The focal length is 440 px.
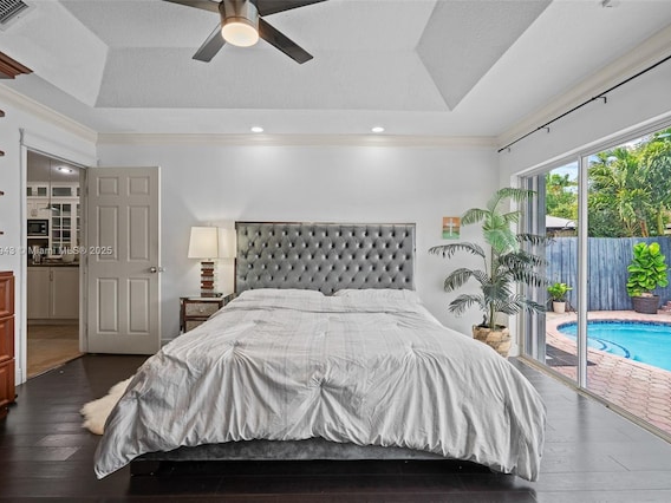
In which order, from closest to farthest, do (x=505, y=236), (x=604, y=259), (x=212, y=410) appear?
(x=212, y=410) < (x=604, y=259) < (x=505, y=236)

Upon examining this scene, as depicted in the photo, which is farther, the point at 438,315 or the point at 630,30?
the point at 438,315

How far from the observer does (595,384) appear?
369cm

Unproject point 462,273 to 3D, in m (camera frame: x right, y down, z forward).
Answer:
(1.32, 0.23, 4.63)

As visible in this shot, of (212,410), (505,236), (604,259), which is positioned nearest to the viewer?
(212,410)

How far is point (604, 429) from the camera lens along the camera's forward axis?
3040 millimetres

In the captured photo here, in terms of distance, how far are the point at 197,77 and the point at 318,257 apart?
213cm

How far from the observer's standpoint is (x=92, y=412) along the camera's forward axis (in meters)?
3.28

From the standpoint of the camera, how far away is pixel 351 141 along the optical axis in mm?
4983

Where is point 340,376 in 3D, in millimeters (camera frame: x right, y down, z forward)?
(29, 681, 2432)

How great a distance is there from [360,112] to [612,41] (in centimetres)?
203

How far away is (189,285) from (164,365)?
2.67 meters

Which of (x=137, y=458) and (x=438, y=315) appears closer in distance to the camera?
(x=137, y=458)

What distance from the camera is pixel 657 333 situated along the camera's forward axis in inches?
124

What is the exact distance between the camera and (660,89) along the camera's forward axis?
286 cm

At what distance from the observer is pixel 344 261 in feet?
16.0

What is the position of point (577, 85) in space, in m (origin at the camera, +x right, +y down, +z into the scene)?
(1.94, -1.33, 3.56)

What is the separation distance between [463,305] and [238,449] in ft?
9.53

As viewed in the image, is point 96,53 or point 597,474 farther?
point 96,53

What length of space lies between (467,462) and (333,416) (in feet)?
2.74

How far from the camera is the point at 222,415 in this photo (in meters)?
2.38

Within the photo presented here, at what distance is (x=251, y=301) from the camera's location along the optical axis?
4.10m

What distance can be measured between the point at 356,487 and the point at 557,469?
118 centimetres
